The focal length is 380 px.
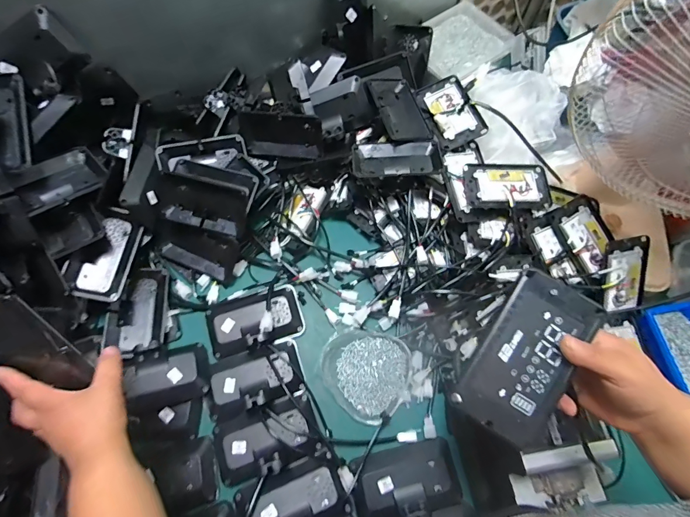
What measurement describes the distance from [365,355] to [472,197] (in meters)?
0.337

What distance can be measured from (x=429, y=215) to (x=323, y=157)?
0.228 metres

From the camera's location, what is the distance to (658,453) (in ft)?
1.147

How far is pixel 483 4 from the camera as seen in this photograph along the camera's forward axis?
35.86 inches

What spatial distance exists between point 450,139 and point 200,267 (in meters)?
0.521

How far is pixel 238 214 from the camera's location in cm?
65.4

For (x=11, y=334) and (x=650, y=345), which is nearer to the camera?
(x=11, y=334)

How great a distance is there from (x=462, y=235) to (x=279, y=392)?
42.3 cm

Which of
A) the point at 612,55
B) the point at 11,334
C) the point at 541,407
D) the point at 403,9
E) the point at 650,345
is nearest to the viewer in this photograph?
the point at 541,407

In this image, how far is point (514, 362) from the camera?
361mm

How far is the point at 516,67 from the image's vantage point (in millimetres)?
821

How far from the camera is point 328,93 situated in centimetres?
72.2

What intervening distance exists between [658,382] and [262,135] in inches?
28.97

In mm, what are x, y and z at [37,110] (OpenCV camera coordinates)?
(-481, -231, 599)

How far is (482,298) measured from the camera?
25.41 inches

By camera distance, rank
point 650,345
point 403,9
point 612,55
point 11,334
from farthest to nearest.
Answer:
point 403,9 > point 650,345 > point 612,55 > point 11,334

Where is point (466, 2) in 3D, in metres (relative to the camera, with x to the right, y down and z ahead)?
(0.272, -0.574, 0.856)

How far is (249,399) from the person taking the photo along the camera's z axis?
58.7cm

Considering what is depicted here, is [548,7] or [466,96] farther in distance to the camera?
[548,7]

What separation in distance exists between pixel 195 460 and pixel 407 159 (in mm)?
604

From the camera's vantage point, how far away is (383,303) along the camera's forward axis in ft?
2.239

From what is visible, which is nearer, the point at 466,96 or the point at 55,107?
the point at 55,107

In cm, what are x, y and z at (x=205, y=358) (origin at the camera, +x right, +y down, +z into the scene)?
(-23.5, 16.8, 64.4)
